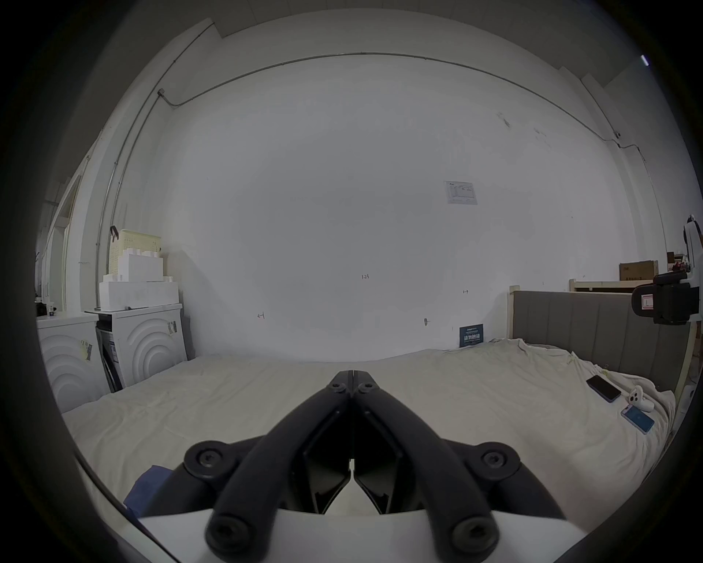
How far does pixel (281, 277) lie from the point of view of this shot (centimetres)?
about 117.8cm
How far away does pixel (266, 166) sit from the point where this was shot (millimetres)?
about 1189mm
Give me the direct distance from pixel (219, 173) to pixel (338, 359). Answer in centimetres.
about 155.0cm
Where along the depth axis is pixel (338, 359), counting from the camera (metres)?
about 1.153m
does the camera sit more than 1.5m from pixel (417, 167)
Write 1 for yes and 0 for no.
0
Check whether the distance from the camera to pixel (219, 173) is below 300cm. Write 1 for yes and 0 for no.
1
